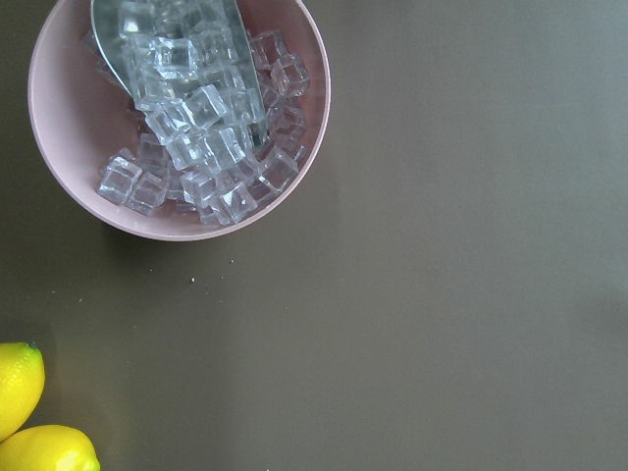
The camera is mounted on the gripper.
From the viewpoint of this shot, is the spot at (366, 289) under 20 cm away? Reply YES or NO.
NO
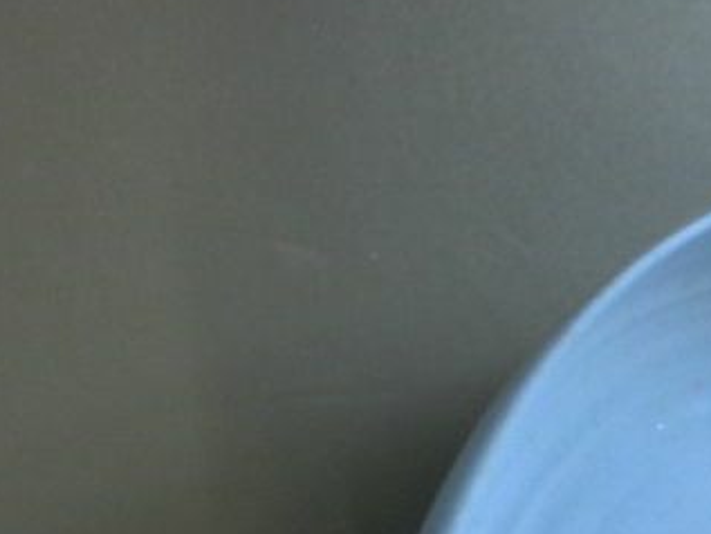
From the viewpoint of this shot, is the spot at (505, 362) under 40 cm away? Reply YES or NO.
YES
